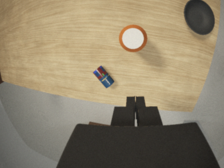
### Please tell me the depth of the bowl at pixel <199, 16> as seen from the camera.
19.1 centimetres or so.

### Of the battery at pixel <103, 76> and the bottle at pixel <133, 38>, which is a longer way from the camera?
The battery is the more distant one.

### How far is the bowl at pixel <199, 16> located from the point at <112, 67>?
Roughly 30.8 centimetres in a straight line.

### Tell me how far into the scene the point at <43, 13> sits, measured from the camera.
27.7 centimetres from the camera.

### the camera and the point at <183, 87> more than 67 centimetres apart?
no

